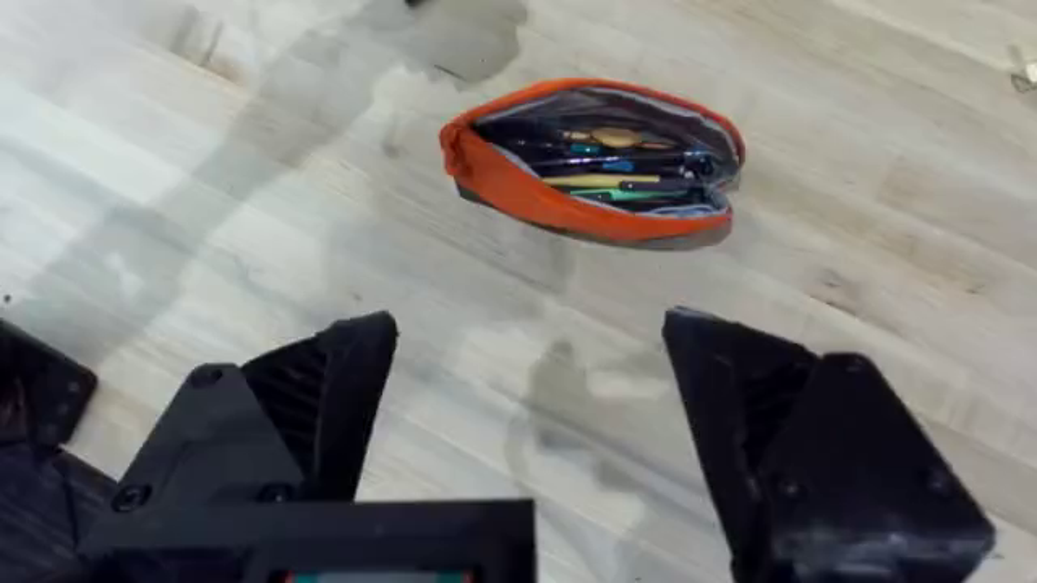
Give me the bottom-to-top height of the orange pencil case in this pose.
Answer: approx. 9.8 cm
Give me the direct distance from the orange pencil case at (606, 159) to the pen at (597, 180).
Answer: approx. 1.7 cm
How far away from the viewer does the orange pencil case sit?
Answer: approx. 45.2 cm
